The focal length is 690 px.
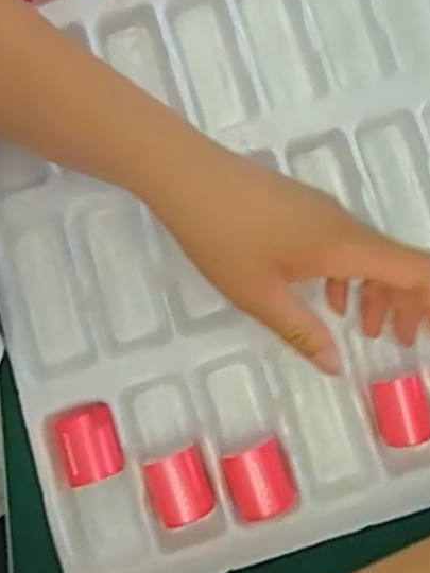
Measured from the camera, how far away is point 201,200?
321 mm

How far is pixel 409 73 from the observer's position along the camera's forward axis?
41.0 centimetres

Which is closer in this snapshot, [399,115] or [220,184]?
[220,184]

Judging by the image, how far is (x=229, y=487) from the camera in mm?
395

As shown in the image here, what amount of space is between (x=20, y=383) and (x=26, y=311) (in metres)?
0.042

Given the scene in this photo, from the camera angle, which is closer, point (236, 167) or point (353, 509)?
point (236, 167)

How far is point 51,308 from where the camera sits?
0.417m

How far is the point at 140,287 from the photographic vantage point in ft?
1.378

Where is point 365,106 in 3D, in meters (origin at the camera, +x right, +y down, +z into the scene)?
(0.092, -0.110, 0.408)

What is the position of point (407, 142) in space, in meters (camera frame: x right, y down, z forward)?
(0.118, -0.089, 0.413)

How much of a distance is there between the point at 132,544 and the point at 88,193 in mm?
197

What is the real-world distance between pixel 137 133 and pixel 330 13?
172 mm

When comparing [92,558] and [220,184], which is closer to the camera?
[220,184]

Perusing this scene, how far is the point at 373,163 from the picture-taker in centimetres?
41.7

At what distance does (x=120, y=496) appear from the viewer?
1.320 ft

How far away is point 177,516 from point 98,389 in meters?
0.080

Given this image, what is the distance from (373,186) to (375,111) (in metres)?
0.045

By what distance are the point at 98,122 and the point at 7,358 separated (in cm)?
15.6

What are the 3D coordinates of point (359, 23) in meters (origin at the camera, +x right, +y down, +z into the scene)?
(0.090, -0.164, 0.411)

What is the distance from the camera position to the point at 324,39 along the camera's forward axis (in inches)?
16.27

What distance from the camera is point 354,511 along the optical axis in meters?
0.397
